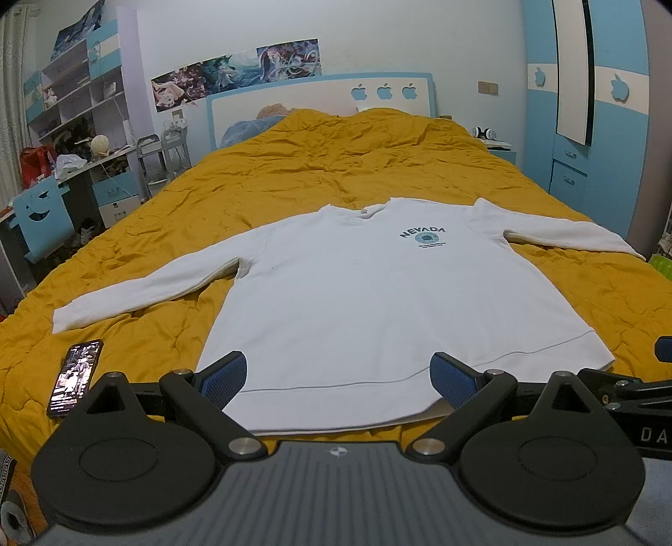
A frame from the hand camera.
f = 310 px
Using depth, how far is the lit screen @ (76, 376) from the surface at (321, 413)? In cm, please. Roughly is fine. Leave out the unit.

35

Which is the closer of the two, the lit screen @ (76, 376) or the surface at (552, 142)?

lit screen @ (76, 376)

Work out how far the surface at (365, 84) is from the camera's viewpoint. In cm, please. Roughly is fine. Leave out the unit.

177

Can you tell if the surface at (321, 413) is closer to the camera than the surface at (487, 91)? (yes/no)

yes

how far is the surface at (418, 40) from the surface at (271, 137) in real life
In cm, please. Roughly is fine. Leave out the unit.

125

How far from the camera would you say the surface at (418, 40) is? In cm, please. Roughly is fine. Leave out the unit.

160

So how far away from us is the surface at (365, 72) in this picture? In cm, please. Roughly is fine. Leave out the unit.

174

